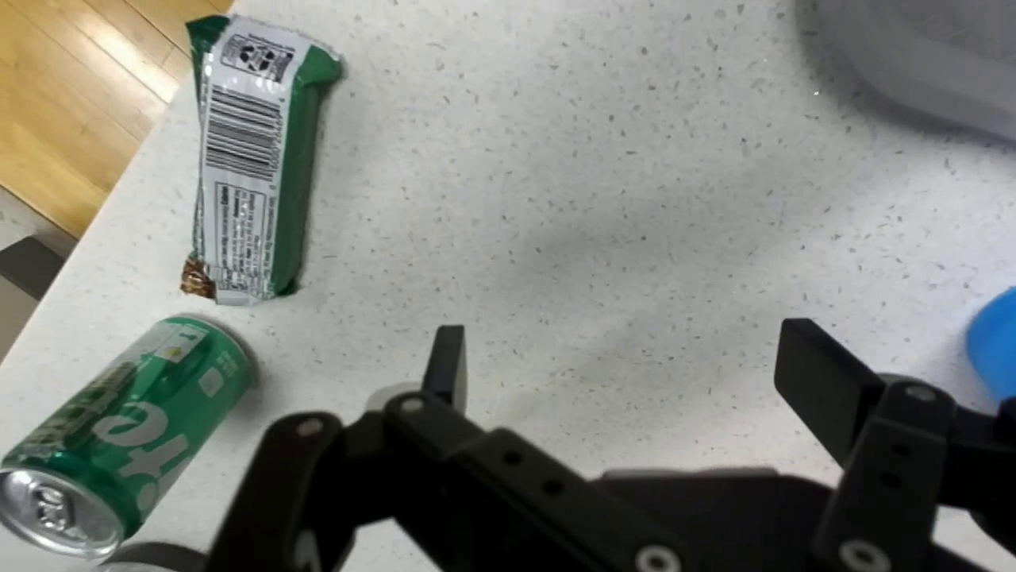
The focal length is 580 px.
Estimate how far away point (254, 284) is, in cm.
26.5
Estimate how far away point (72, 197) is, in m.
1.30
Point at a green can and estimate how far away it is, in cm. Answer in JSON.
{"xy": [135, 438], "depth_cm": 23.7}
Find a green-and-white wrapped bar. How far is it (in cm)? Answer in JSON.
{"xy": [247, 166], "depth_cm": 22.5}
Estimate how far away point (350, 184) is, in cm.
25.2
